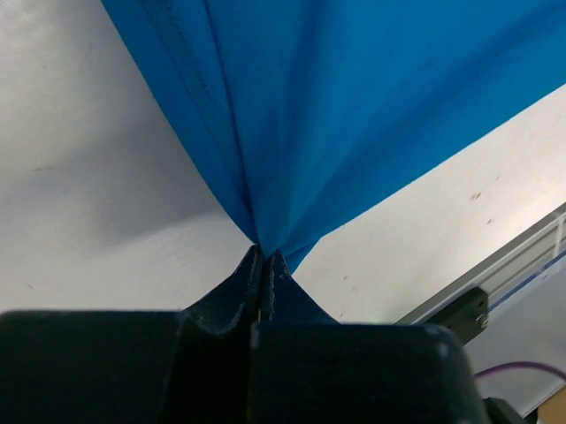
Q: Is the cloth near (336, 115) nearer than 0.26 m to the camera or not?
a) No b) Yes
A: b)
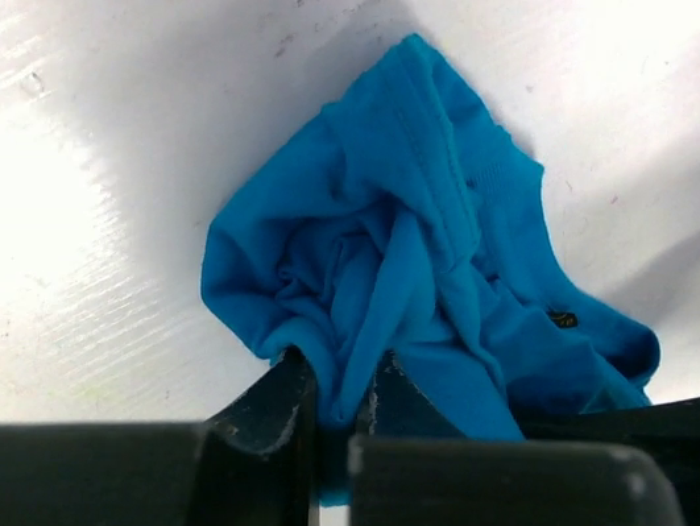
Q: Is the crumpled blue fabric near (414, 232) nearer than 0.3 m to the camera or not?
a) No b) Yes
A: b)
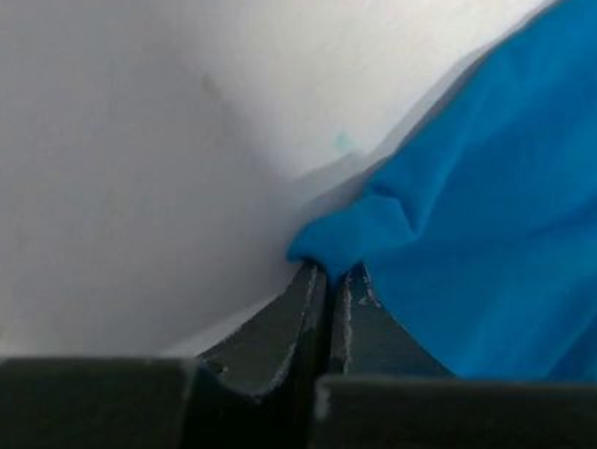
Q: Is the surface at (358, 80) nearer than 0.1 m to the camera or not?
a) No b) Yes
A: a)
